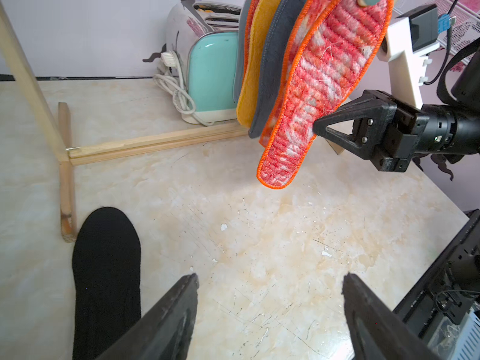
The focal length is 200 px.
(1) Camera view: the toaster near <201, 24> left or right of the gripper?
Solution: left
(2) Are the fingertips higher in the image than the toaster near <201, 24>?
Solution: no
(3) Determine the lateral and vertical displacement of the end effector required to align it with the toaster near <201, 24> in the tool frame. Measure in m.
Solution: left by 0.124, up by 0.151
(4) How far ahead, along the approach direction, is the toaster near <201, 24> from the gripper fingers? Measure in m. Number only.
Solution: 0.400
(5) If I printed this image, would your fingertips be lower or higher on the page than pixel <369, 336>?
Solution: higher
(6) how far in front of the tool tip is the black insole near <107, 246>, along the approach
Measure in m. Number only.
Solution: 0.151
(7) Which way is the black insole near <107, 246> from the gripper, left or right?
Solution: left
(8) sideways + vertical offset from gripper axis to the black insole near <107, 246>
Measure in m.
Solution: left by 0.230, down by 0.132
